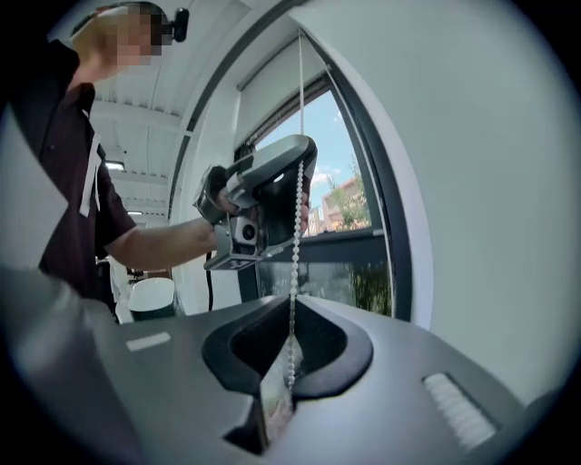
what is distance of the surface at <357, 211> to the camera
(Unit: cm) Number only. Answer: 35.2
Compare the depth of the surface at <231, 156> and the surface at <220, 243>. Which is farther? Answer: surface at <231, 156>
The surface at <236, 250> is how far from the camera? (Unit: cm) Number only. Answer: 14.4
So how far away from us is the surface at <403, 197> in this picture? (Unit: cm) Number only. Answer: 24.9
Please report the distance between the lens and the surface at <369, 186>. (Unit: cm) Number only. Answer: 32.6
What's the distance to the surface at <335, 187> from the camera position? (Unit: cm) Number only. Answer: 39.1
